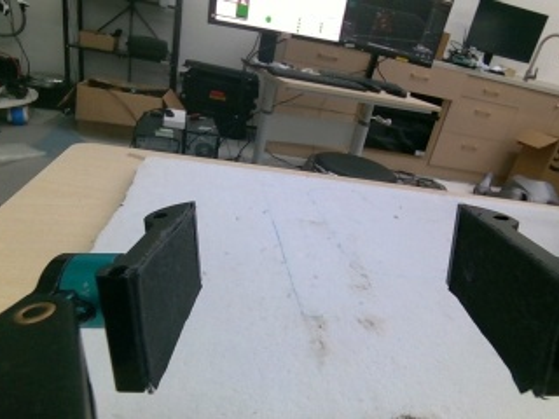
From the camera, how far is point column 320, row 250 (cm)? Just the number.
32.0

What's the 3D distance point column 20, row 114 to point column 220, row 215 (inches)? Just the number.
102.3

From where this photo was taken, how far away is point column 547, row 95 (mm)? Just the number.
2914

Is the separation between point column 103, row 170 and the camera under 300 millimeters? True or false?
false

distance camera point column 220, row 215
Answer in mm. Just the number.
345

